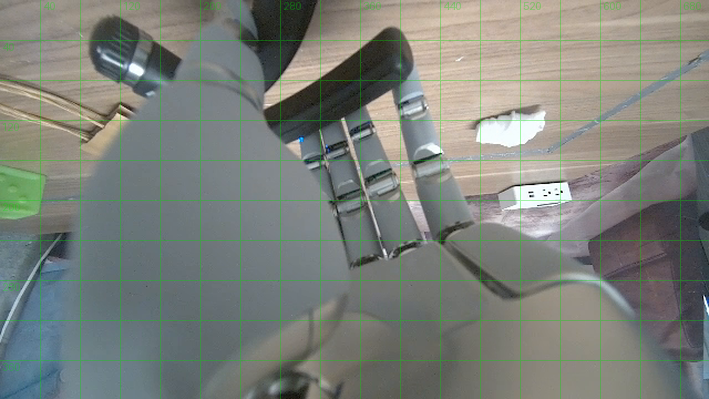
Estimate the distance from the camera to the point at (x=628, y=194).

596 mm

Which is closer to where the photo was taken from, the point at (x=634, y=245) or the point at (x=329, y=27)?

the point at (x=329, y=27)

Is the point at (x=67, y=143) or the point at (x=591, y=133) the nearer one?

the point at (x=67, y=143)

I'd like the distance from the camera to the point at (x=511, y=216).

680 mm

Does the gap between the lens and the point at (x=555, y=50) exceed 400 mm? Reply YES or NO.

NO

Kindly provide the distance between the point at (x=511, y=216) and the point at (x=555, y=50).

557 mm

